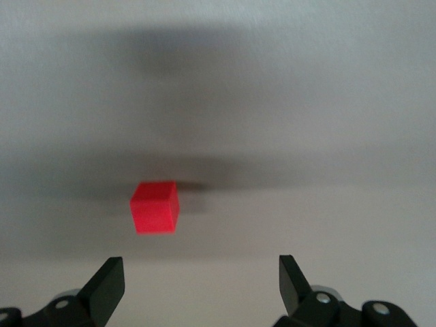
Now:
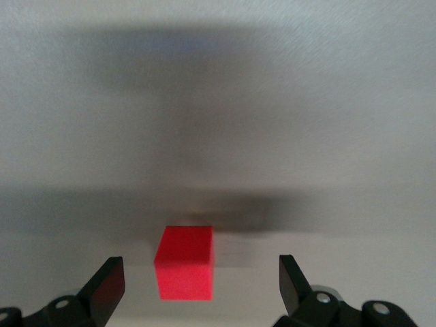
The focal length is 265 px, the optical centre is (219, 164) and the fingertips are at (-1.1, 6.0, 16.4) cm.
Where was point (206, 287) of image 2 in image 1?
[171, 222]
